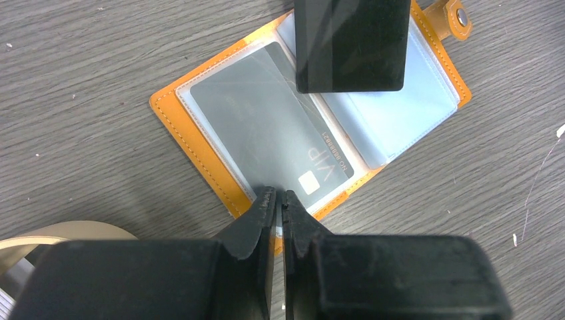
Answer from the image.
From the end effector fingertips to the orange card holder located at x=200, y=153 it is 4 centimetres.
Right now, the grey VIP card located at x=266, y=127 is 4 centimetres from the gripper tips.
The distance from the fingertips to the black card located at x=351, y=43 is 8 centimetres.
